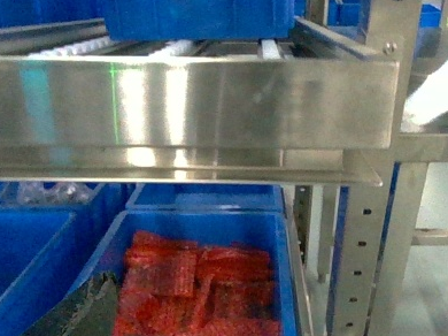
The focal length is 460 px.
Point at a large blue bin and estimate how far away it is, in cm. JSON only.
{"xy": [153, 195], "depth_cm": 110.5}
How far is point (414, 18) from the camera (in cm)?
44.6
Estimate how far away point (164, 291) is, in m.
0.837
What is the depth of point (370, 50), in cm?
40.7
